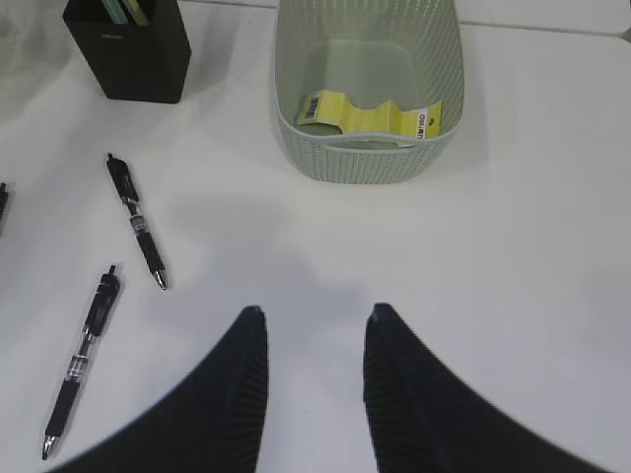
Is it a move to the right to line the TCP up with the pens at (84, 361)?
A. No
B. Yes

A

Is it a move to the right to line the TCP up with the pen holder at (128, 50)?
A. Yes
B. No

B

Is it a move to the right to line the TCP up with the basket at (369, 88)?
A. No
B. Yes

B

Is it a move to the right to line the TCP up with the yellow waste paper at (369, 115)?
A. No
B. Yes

B

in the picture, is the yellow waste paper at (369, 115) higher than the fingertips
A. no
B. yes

B

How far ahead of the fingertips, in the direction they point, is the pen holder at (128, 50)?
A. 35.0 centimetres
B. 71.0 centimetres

A

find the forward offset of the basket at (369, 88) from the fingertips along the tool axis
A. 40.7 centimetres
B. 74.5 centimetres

A

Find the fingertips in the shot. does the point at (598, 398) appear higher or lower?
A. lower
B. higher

A

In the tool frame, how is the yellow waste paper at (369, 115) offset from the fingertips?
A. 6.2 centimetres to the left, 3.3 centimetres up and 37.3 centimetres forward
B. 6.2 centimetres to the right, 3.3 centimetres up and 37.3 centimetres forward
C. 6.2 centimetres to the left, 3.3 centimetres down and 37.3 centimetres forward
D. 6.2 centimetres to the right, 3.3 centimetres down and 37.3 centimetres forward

D

